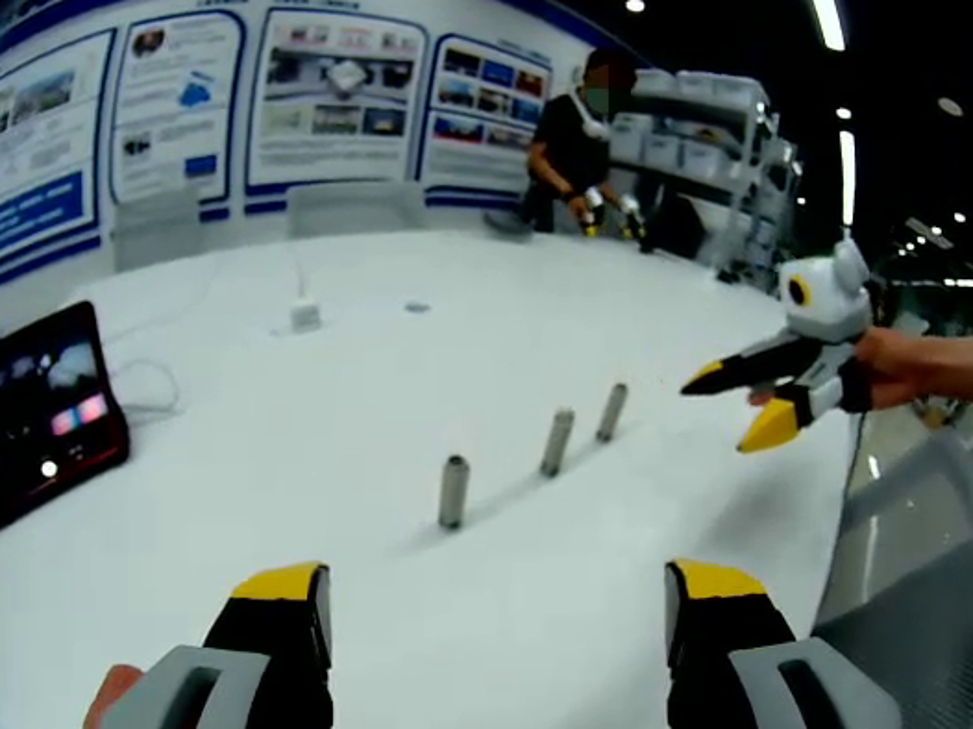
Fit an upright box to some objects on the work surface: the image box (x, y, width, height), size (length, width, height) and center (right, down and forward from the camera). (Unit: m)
silver metal cylinder: [438, 455, 32, 74], [0.015, 0.009, 0.057], [-0.021, 0.082, 0.229] m

